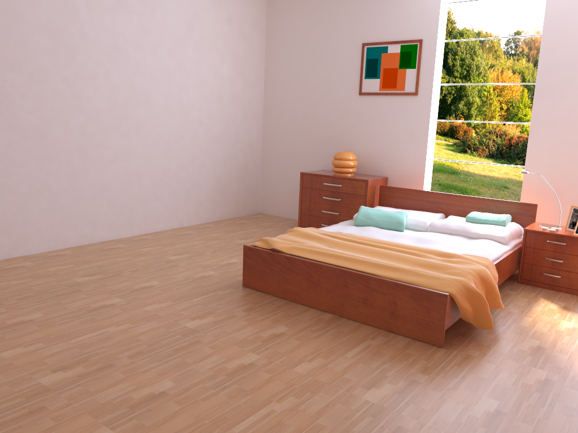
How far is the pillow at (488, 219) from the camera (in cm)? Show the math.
Edges: (465, 217), (511, 220)
Real span ~ 37.4 cm
Span in the image = sqrt((511 - 465)**2 + (220 - 217)**2) = 46 px
Focal length ~ 500 px
Depth = focal length * real span / span in the image = 500 * 37.4 / 46 = 406.5 cm
